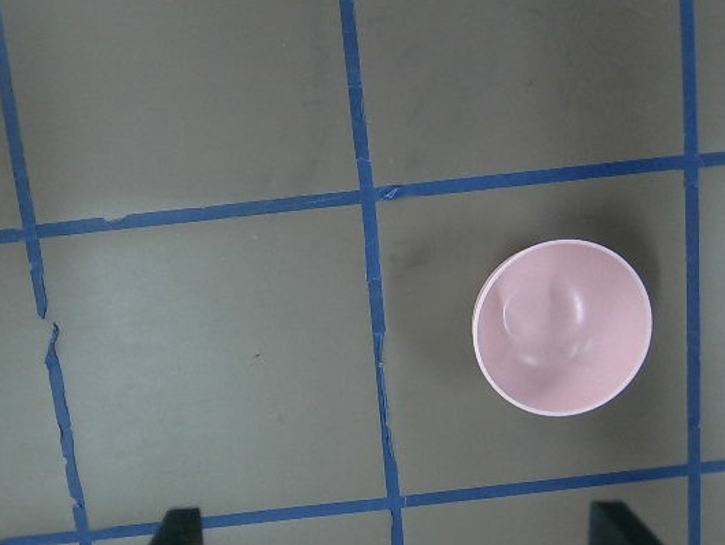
Can you tell how far the spot at (x=571, y=540) is from the camera? Answer in centimetres. Leave out the unit.
Answer: 50.3
Tell me the distance from the camera to the spot at (x=375, y=247). Answer in centimetres. Leave out the unit.
Answer: 46.5
What's the 3D distance the spot at (x=45, y=370) to the spot at (x=587, y=89)? Answer in centimetres. Leave out the unit.
Answer: 44.3
Report the depth value at the spot at (x=205, y=104). Answer in centimetres. Leave out the unit.
Answer: 44.5
Looking at this photo, what's the depth of the spot at (x=587, y=89)? Answer in centimetres. Leave out the unit.
Answer: 45.8
I need to know if the spot at (x=313, y=434) is closer than 30 cm to the camera.
Answer: No.
Estimate depth: the spot at (x=482, y=102). Answer in centimetres. Leave out the unit.
Answer: 45.5
Give an estimate of the distance between the spot at (x=571, y=540) and the spot at (x=205, y=104). Answer in centimetres. Leave out the unit.
Answer: 43.4
